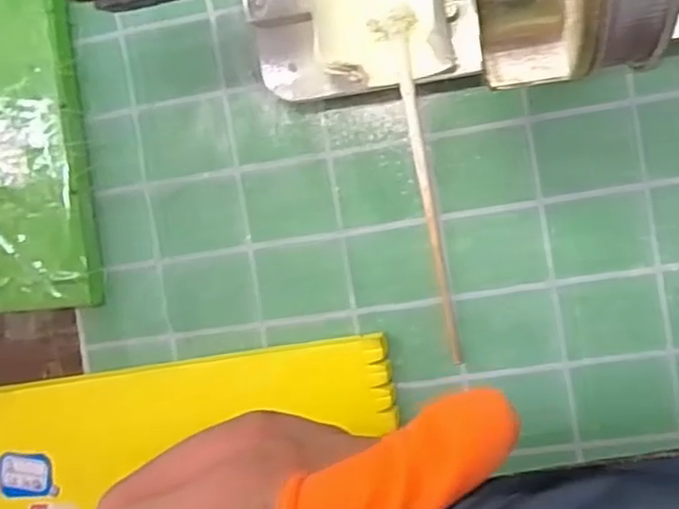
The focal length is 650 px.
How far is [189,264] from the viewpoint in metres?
0.34

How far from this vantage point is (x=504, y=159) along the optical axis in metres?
0.29

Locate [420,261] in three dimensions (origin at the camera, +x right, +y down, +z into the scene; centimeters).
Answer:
(4.0, 0.3, 30.8)

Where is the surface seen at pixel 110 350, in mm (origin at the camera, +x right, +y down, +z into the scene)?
(-114, 47, 357)

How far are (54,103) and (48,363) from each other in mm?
135

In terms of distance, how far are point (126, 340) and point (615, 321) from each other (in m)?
0.24

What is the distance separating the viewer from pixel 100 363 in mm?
361

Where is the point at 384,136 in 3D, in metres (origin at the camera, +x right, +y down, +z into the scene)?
(0.022, -0.057, 0.304)

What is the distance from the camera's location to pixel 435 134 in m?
0.30

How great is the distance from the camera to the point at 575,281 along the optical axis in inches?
11.39

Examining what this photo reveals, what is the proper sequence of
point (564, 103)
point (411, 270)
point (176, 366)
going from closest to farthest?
point (564, 103) → point (411, 270) → point (176, 366)

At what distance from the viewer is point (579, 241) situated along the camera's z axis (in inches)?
11.32

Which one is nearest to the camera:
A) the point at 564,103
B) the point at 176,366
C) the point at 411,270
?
the point at 564,103

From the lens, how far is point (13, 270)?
34.8 centimetres

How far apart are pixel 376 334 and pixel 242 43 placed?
0.16m

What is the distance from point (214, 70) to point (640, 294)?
230 mm

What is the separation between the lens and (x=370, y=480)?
0.458ft

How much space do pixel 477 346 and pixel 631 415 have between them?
0.08 m

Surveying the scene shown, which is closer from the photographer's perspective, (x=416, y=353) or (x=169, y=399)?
(x=416, y=353)

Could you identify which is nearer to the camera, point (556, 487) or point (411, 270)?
point (411, 270)

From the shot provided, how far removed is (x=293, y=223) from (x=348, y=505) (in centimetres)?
19.6

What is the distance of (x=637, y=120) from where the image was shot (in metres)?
0.27

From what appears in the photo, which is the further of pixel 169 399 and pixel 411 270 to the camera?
pixel 169 399
